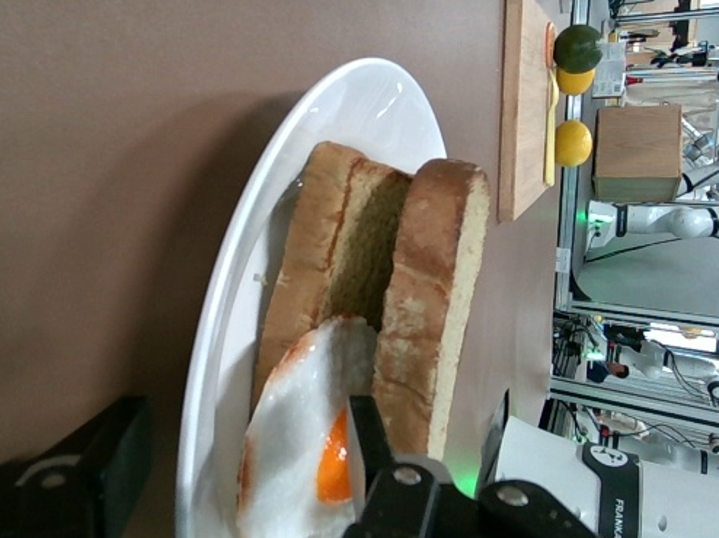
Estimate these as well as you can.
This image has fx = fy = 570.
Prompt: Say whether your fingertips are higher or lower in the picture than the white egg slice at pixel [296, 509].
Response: Higher

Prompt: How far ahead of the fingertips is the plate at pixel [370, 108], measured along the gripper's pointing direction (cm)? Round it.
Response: 6 centimetres

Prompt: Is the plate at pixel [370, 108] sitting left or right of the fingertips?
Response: Right

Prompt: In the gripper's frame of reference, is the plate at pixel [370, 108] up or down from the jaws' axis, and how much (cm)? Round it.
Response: 10 centimetres up

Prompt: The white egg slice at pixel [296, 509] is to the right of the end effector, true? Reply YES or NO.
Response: YES

